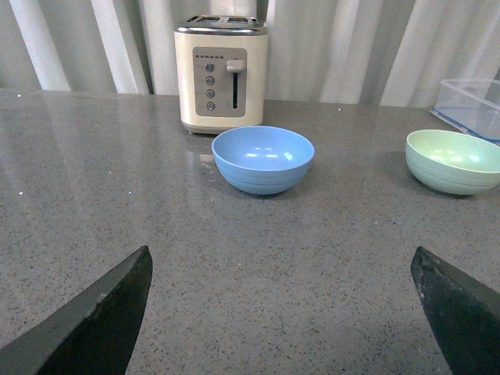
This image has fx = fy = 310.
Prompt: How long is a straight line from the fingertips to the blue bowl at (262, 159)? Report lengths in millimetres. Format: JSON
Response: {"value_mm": 382}

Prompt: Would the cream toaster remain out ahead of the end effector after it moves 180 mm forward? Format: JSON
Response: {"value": true}

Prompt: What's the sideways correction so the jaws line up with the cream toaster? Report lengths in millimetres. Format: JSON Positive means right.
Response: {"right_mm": -52}

